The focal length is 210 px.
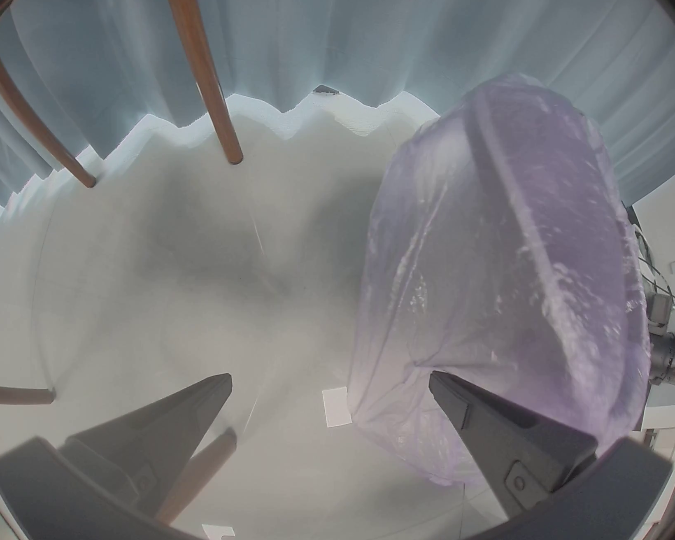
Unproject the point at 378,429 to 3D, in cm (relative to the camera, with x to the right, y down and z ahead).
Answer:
(5.5, 20.3, 23.1)

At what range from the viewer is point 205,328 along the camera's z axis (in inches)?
9.63

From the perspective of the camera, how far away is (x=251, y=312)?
261 millimetres

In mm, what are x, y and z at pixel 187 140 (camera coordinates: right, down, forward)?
(-308, -272, 337)

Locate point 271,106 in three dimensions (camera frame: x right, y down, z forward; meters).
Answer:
(-0.142, -0.363, 0.386)

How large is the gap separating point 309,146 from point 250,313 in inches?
12.38

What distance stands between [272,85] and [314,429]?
54.1 cm

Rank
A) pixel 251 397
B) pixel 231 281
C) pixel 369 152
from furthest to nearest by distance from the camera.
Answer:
pixel 369 152
pixel 231 281
pixel 251 397

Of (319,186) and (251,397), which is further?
(319,186)

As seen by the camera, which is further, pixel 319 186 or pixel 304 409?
pixel 319 186

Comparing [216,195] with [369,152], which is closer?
[216,195]

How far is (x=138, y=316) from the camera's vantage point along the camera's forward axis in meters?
0.230

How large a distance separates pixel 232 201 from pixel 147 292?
0.194 metres

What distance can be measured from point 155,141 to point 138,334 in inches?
16.14

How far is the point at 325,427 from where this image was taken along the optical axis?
0.738 ft

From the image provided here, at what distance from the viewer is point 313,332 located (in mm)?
265

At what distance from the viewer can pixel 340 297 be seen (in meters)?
0.284

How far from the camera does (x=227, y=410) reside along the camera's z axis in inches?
8.52

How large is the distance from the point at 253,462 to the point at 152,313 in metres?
0.245

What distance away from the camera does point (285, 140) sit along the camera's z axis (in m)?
0.362

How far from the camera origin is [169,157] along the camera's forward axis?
0.320m

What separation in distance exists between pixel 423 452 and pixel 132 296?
47.8cm

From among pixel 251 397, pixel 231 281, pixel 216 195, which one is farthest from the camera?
pixel 216 195
